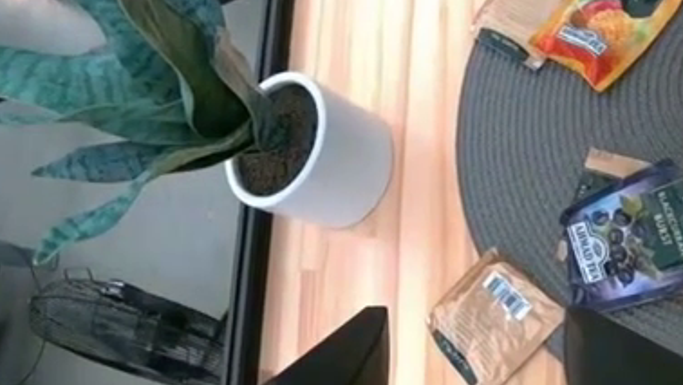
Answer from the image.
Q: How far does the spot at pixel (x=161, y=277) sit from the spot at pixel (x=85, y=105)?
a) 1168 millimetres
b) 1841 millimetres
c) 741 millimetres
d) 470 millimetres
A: b
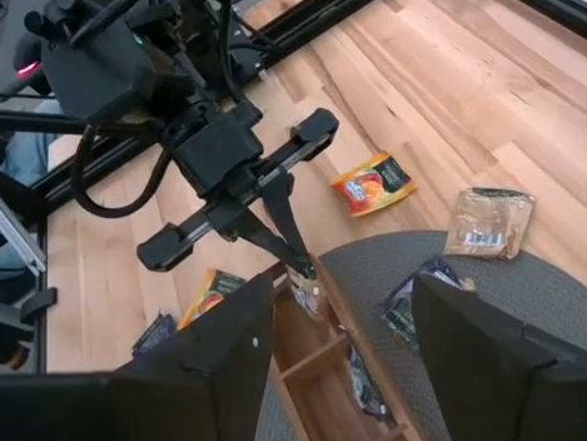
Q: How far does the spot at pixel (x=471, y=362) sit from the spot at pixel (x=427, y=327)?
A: 19 millimetres.
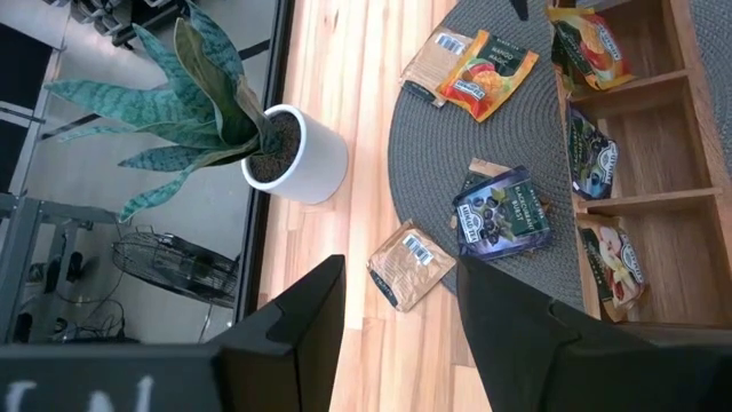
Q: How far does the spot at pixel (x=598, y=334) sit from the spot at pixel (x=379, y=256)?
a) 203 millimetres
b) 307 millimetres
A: b
